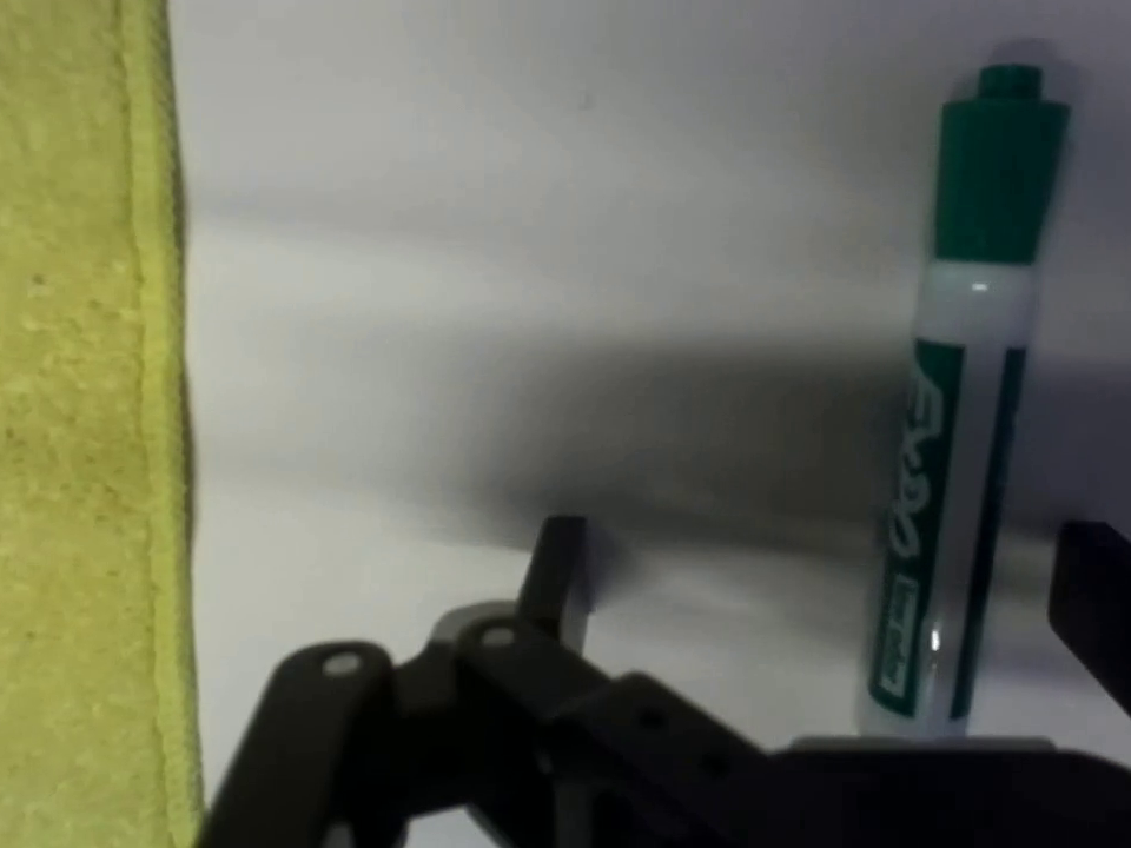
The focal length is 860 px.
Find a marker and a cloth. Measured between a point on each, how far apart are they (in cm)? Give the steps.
Marker: at (953, 471), depth ~ 13.7 cm
Cloth: at (28, 411), depth ~ 15.0 cm
Offset across the image ~ 15.6 cm
Depth offset = 15.0 - 13.7 = 1.3 cm
Distance = sqrt(offset across the image**2 + depth offset**2) = sqrt(15.6**2 + 1.3**2) = 15.7 cm
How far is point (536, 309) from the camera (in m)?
0.15
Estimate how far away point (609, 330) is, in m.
0.15
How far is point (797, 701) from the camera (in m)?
0.17
